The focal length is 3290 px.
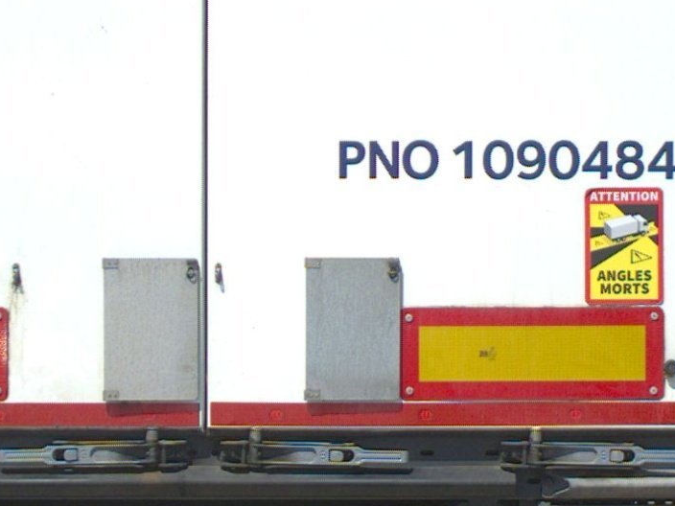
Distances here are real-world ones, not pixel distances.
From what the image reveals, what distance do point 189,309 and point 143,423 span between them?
0.34 metres

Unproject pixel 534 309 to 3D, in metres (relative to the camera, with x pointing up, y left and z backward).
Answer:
(-0.12, -0.44, -7.30)

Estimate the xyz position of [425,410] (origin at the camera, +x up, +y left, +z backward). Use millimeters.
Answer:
(-332, -187, -6986)

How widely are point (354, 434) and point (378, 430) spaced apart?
5 centimetres

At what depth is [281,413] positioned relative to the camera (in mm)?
7353

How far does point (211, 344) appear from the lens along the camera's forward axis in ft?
23.6

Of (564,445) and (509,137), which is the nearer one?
(564,445)

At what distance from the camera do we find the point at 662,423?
23.0 ft

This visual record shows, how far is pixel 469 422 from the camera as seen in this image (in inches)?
274

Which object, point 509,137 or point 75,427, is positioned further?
point 509,137

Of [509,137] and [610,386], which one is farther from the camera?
[509,137]

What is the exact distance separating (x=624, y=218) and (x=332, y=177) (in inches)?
31.3

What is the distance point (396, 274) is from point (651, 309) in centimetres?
57

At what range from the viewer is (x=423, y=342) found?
703 centimetres

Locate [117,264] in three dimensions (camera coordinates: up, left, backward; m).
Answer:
(-0.03, 0.50, -7.41)

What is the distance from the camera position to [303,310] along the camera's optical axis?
24.1 feet

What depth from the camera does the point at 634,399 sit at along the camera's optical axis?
23.0 feet

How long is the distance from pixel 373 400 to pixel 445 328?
1.19 ft

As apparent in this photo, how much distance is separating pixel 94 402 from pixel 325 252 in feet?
2.02

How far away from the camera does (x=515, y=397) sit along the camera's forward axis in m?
6.99

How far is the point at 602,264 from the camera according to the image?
7.41 metres
